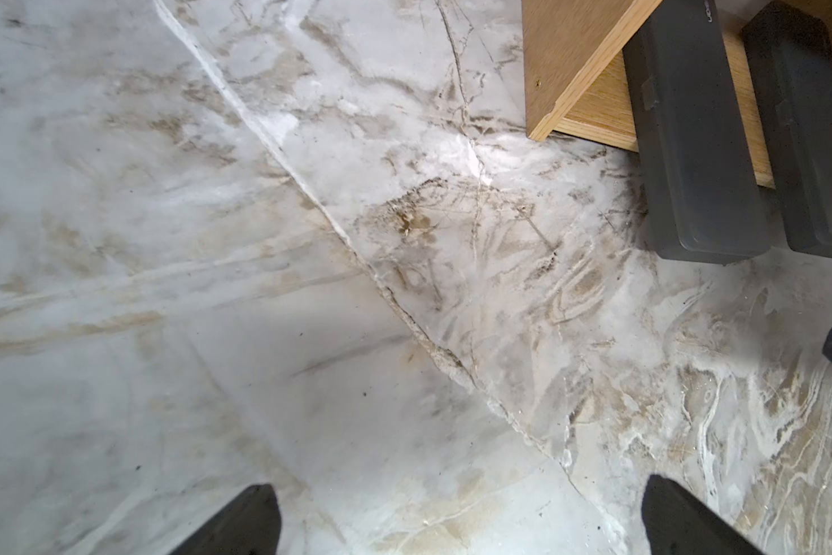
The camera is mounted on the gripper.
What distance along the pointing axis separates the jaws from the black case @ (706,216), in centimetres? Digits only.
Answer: 15.6
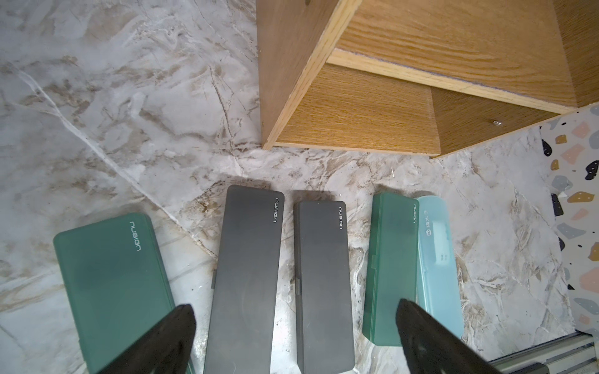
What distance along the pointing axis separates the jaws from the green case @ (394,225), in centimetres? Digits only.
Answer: 19.3
